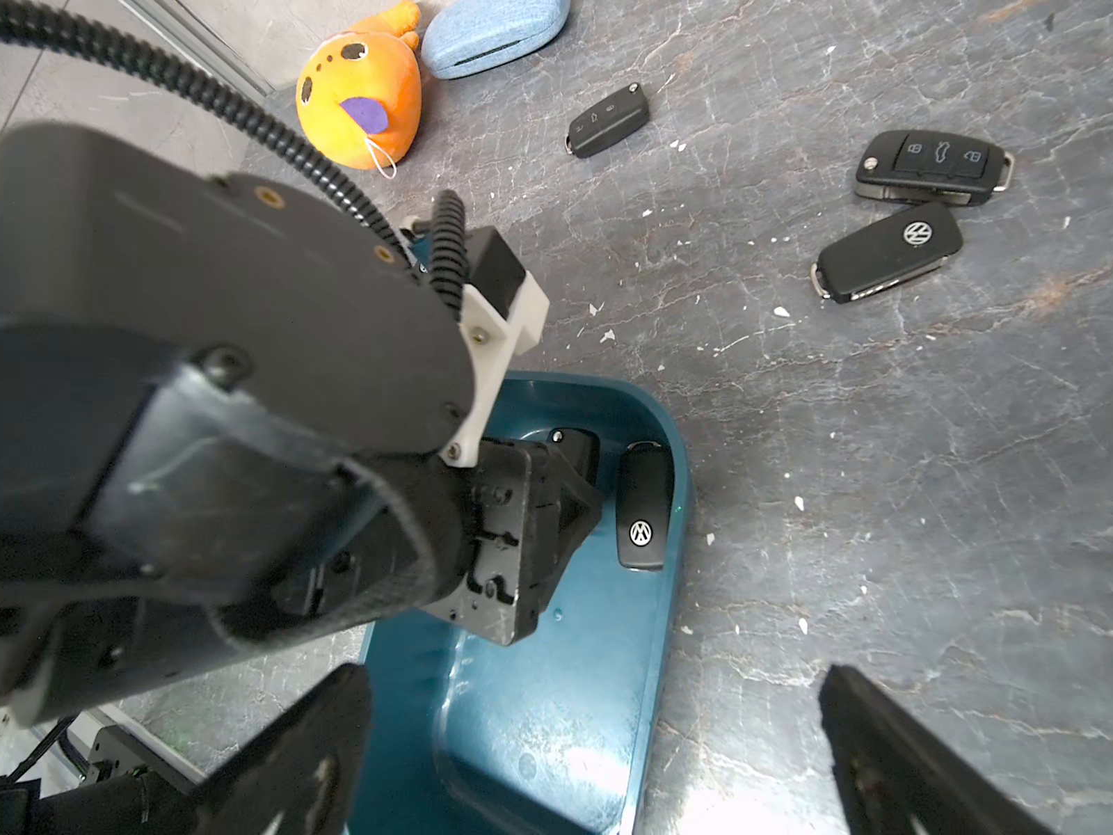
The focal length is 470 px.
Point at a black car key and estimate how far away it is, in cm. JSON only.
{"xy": [916, 166], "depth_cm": 25.0}
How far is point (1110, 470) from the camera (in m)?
0.202
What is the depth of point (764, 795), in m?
0.222
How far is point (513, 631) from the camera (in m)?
0.164
